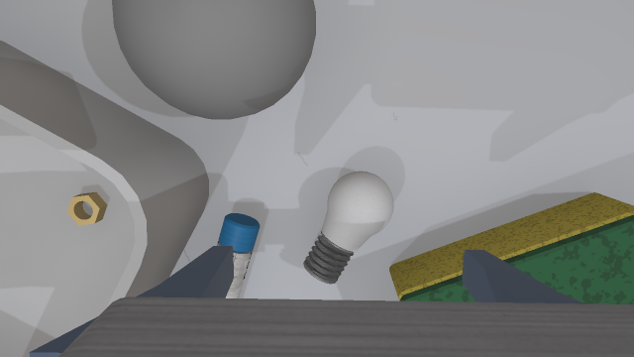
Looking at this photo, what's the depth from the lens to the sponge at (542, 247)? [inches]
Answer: ~6.1 inches
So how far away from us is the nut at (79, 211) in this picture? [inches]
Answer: ~7.4 inches
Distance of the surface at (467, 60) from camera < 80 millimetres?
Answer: No
